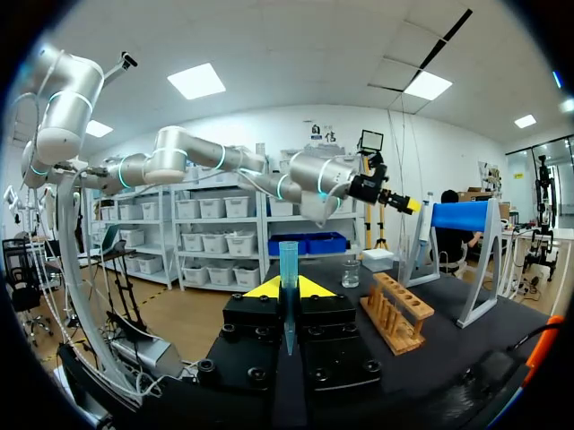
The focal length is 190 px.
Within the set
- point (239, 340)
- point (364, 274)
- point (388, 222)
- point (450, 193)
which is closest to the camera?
point (239, 340)

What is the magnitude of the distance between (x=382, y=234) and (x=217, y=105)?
9.649 ft

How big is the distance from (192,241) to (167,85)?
6.836 ft

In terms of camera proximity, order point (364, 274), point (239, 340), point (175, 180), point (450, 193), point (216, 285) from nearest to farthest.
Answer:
point (239, 340), point (175, 180), point (364, 274), point (450, 193), point (216, 285)

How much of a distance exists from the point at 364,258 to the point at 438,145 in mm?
3227

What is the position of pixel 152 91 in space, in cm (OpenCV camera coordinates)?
(-186.3, -157.9, 164.6)

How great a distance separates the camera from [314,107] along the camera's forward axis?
2609mm

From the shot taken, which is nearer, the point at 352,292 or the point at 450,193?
the point at 352,292

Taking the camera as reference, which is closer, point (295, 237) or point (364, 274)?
point (364, 274)

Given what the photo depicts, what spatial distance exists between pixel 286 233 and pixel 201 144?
82.26 inches

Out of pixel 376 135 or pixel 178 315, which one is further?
pixel 376 135

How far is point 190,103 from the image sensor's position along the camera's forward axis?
2.217 metres

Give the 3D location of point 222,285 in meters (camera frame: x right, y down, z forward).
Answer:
(-0.841, 0.942, 2.105)

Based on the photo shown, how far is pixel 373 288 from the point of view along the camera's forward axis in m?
0.402

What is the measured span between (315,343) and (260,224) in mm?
2028

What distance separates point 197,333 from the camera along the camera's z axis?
4.046 ft

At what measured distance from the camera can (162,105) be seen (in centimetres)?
204.8

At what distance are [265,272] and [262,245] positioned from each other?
1.081ft

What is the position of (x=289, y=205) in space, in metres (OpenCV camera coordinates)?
(-0.017, -0.042, 2.097)

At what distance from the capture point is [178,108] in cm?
227.4

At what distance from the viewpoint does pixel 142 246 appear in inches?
88.75

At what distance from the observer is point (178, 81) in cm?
159.6

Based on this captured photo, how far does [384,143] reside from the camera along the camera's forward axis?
8.382ft
